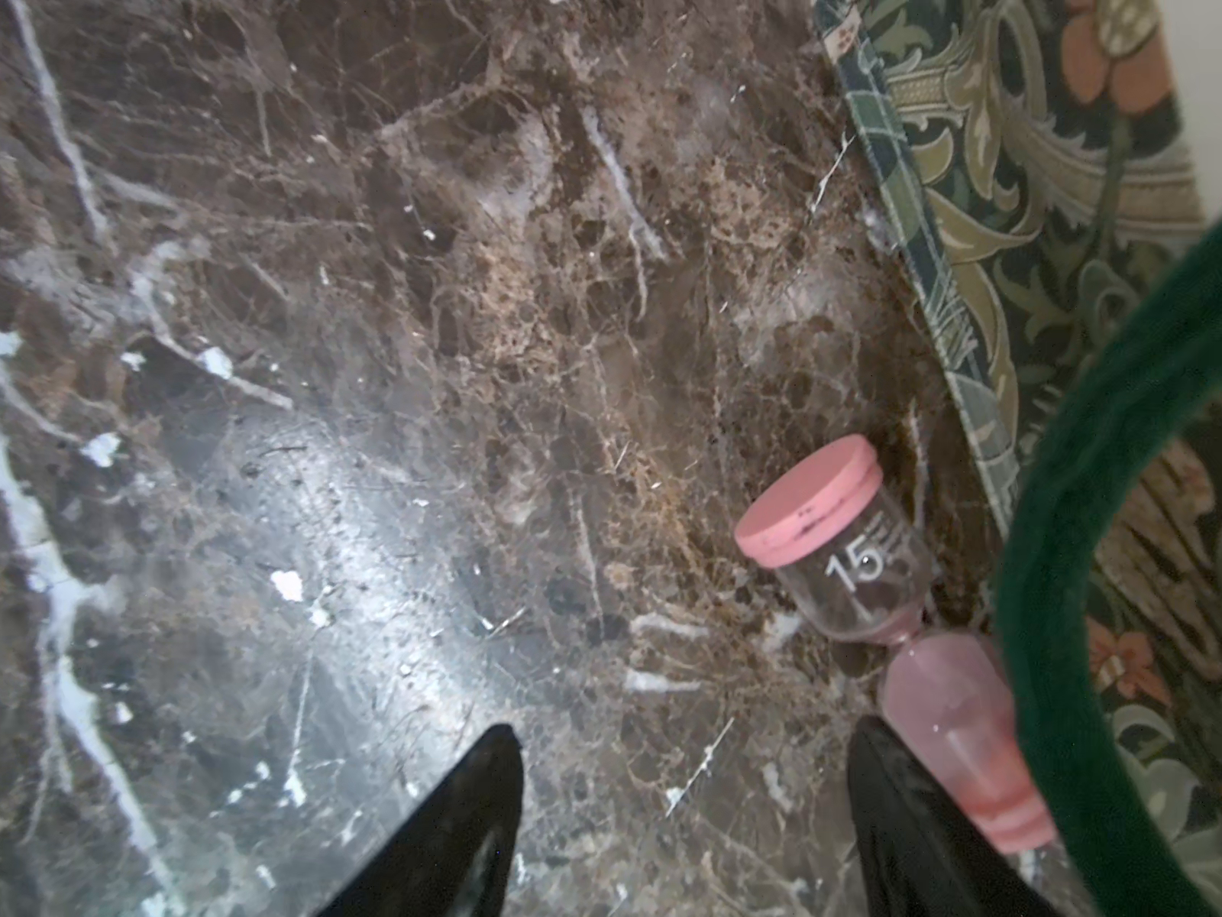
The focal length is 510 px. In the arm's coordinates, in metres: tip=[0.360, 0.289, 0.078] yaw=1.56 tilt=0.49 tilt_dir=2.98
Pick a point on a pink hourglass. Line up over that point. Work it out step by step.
Pink hourglass: pixel (825, 529)
Where the gripper would land: (668, 636)
Gap right in the picture ≈ 0.034 m
Gap up in the picture ≈ 0.035 m
Picture right, in the arm's axes = (cos(yaw), sin(yaw)) = (cos(1.56), sin(1.56)) = (0.011, 1.000)
Picture up, in the arm's axes = (-sin(yaw), cos(yaw)) = (-1.000, 0.011)
Move = gap right × picture right + gap up × picture up = 0.034 × (0.011, 1.000) + 0.035 × (-1.000, 0.011) = (-0.035, 0.034) m
Target = tip + move = (0.360, 0.289) + (-0.035, 0.034) = (0.325, 0.323) m
Distance to move = √((-0.035)² + 0.034²) = 0.049 m
Lined up to begin with (within 0.02 m)? 0.049 ≥ 0.02, so no
